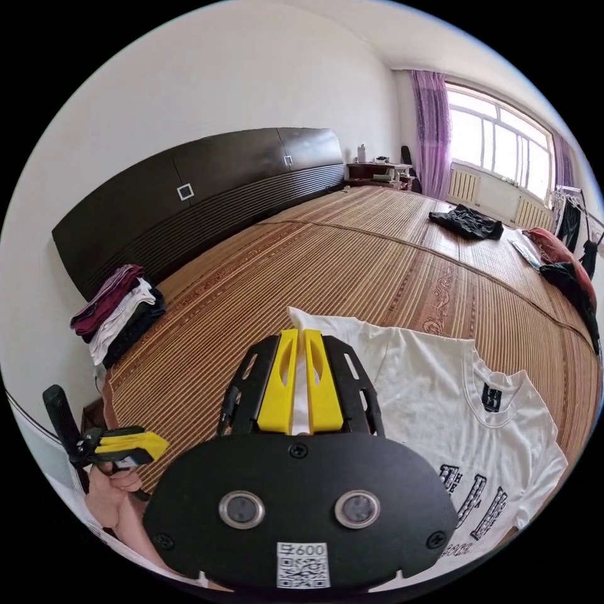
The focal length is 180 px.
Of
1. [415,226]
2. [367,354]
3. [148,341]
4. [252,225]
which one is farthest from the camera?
[252,225]

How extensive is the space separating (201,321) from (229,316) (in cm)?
10.9

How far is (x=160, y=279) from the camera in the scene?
886mm

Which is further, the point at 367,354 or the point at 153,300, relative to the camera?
the point at 153,300

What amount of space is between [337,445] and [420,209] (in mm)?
1426

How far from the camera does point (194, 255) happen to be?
993 millimetres

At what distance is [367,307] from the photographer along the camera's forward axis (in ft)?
1.487

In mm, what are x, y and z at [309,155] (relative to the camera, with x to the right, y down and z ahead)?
(98, -1435, 1280)

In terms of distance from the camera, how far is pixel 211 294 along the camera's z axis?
1.986 ft

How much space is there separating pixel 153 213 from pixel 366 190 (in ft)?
5.722

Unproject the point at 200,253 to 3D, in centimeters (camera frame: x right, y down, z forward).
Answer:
(-64.5, -36.2, 101.7)

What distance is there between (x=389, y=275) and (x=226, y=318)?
1.749 ft

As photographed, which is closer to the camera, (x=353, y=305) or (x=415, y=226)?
(x=353, y=305)

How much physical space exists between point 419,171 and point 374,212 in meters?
3.769

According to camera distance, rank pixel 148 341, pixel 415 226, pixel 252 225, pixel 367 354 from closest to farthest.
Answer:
pixel 367 354
pixel 148 341
pixel 415 226
pixel 252 225

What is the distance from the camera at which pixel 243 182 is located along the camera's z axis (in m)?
1.019

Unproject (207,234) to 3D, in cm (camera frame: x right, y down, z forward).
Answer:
(-59.5, -48.4, 100.4)

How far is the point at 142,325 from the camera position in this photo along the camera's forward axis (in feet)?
1.692

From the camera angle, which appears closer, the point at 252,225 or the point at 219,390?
the point at 219,390

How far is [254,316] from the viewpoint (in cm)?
49.7

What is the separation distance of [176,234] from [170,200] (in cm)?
21.6

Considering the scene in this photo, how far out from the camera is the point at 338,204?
112.8cm

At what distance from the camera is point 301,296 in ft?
1.714
